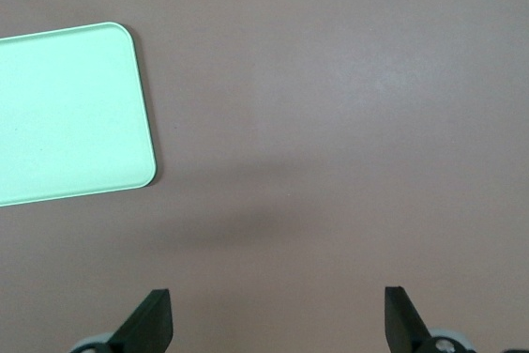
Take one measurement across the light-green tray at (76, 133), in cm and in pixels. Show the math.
Physical span ~ 26.7 cm
Edge pixels: (57, 31), (79, 194)
Span in pixels = sqrt((79 - 57)**2 + (194 - 31)**2) = 164 px
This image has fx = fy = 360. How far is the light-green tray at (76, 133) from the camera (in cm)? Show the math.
Distance = focal length * physical span / span in pixels = 360 * 26.7 / 164 = 58.6 cm
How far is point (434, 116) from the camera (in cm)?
57.6
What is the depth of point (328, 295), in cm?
62.0
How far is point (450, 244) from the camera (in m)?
0.602
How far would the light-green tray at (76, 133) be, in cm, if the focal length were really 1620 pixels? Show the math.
Distance = focal length * physical span / span in pixels = 1620 * 26.7 / 164 = 263.7 cm
